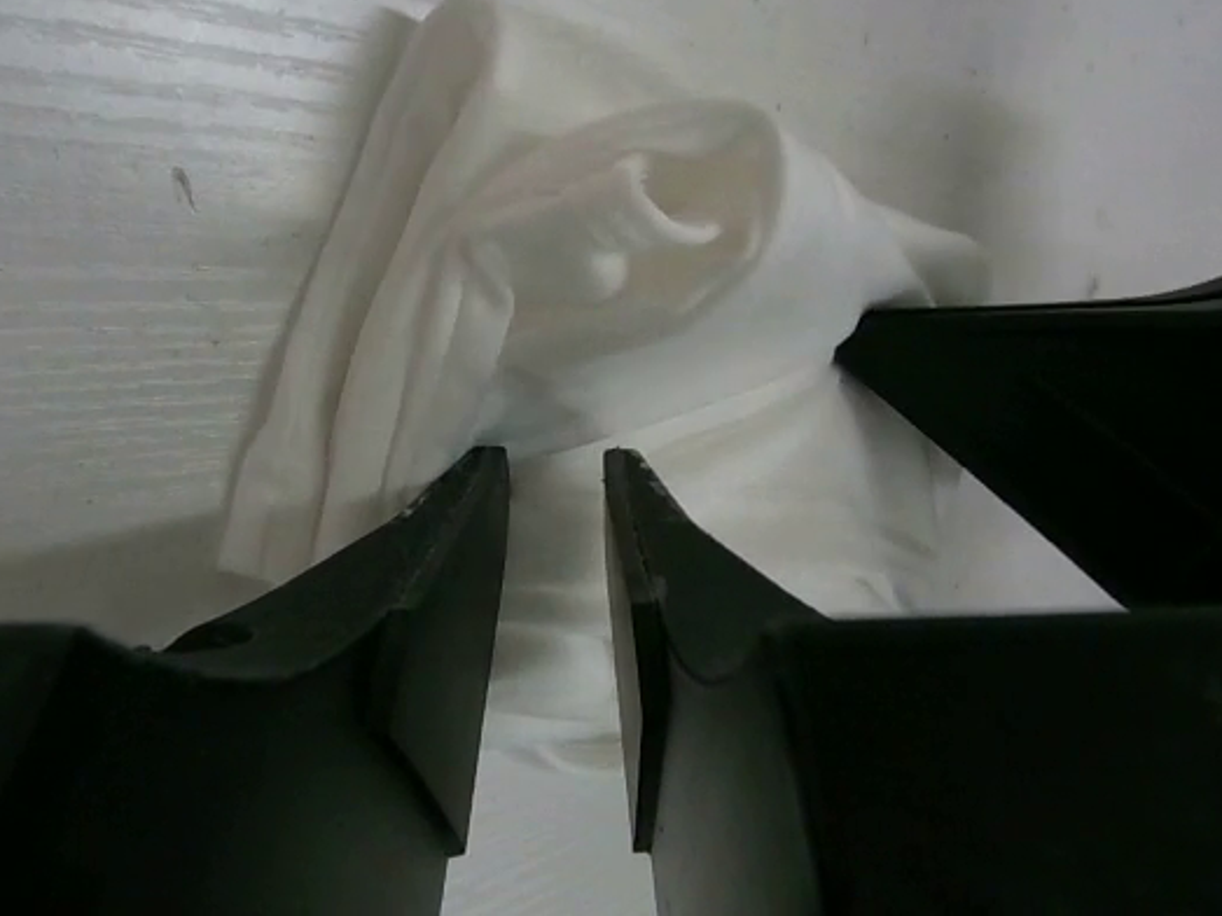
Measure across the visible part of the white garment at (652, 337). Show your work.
Real span ≈ 12.6 cm
Endpoints: (488, 742), (747, 106)
Span in pixels = √((747 − 488)² + (742 − 106)²) = 687 px
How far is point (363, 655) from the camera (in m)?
0.070
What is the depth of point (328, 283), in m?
0.133
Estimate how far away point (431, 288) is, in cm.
13.7
